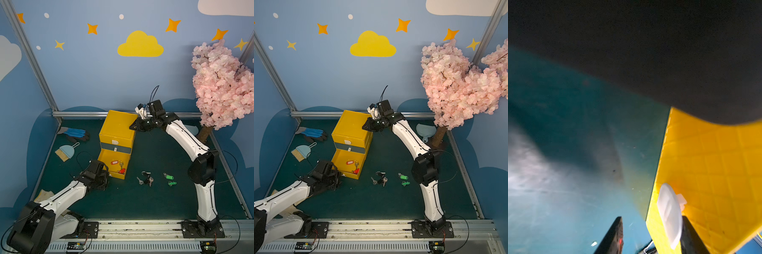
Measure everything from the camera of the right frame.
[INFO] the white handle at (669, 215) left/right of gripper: Right.
